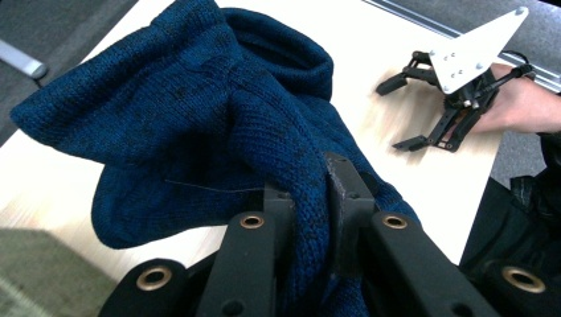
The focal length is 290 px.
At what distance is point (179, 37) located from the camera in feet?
0.328

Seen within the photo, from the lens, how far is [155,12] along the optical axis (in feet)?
1.557

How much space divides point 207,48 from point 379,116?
0.352 m

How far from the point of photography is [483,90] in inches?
11.70

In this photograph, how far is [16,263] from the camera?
264 mm

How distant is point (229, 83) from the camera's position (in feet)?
0.330

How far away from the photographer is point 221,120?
3.98 inches

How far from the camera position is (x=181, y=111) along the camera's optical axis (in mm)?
95

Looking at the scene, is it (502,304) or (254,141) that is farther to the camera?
(254,141)

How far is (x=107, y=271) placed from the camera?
0.346m

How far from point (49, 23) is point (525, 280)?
6.563ft

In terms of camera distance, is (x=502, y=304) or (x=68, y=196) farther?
(x=68, y=196)

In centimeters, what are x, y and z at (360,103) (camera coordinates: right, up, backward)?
(11.7, 8.1, -42.2)

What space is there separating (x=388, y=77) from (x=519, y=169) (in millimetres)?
1170

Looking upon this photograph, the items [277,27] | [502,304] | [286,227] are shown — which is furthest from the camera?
[277,27]

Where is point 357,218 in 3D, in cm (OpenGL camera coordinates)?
(2.1, -1.7, -8.0)

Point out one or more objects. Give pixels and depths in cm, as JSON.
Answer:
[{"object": "blue knit sweater", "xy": [218, 111], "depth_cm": 9.8}]

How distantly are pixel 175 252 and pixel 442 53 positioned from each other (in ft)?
1.253
